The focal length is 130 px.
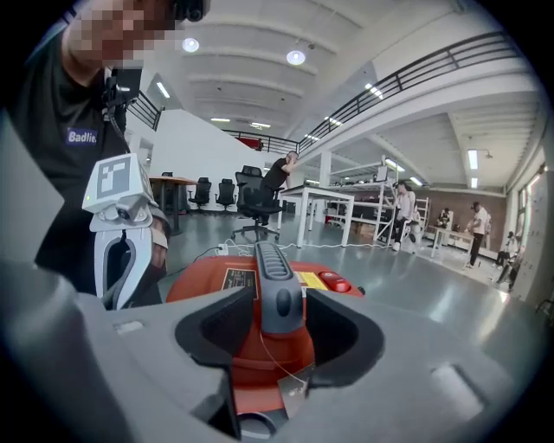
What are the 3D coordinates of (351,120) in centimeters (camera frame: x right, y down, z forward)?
(167.5, -237.3, 235.6)

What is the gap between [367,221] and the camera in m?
2.35

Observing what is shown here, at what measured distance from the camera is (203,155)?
137.51 inches

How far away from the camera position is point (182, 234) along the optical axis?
156.9 cm

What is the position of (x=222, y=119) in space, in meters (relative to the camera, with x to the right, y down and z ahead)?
(-3.307, -6.039, 6.160)

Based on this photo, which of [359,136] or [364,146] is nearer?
[359,136]

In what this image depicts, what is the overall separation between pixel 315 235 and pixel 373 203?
1332 mm

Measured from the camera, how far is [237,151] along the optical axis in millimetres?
3959

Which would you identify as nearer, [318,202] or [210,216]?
[210,216]

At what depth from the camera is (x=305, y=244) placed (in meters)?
1.68

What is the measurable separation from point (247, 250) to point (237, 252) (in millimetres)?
107

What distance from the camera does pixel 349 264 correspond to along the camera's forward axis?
1.15m

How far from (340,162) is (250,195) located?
13.173ft

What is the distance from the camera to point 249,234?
1896mm

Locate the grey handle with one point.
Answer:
[275, 291]

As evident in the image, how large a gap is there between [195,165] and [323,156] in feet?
13.04

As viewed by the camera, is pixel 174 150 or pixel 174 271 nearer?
pixel 174 271

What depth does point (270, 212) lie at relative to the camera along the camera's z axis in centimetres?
159.9
